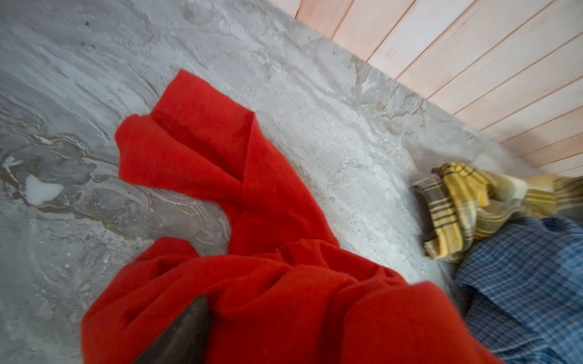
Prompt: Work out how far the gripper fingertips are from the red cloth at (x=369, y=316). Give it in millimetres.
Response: Distance is 41 millimetres.

